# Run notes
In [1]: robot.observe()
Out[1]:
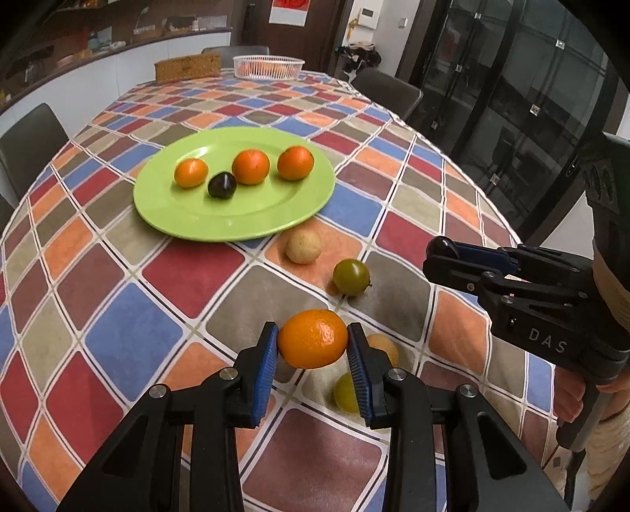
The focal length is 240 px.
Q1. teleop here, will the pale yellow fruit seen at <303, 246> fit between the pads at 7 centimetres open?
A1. yes

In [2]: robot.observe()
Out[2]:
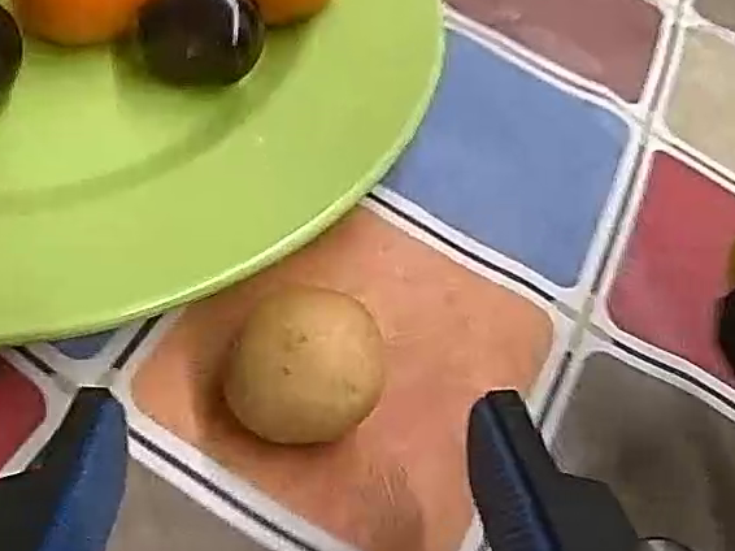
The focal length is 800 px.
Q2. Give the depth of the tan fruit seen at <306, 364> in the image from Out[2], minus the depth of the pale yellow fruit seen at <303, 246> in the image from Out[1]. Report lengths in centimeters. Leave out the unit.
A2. -5.2

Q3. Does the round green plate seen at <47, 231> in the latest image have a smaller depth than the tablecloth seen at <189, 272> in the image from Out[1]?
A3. yes

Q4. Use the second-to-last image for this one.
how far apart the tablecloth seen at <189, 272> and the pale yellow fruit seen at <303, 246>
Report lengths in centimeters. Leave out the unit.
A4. 9.1

